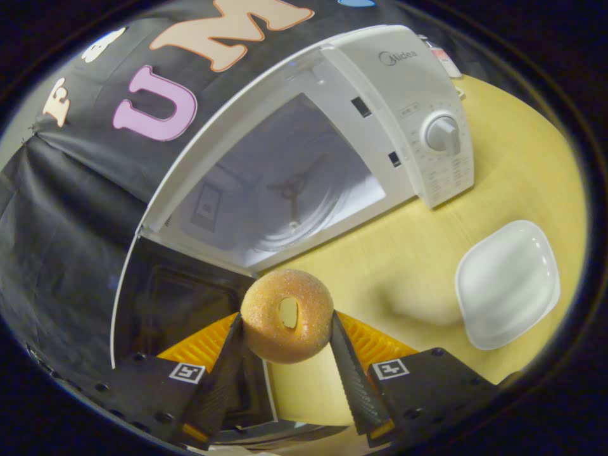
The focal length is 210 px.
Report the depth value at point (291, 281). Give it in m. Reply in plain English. The camera is separated from point (291, 281) by 0.137 m.
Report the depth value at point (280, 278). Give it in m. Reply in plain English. The camera is separated from point (280, 278) by 0.138 m.
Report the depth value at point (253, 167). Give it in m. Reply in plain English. The camera is separated from point (253, 167) by 0.410 m.
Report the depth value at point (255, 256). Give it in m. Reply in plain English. The camera is separated from point (255, 256) by 0.346 m.
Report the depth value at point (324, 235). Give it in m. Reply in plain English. The camera is separated from point (324, 235) by 0.317 m.
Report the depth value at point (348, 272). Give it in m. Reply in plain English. The camera is separated from point (348, 272) by 0.288 m.
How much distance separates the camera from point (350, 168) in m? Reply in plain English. Looking through the camera, point (350, 168) is about 0.319 m away.
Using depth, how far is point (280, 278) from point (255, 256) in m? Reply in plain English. The segment joining point (280, 278) and point (255, 256) has a length of 0.219 m.
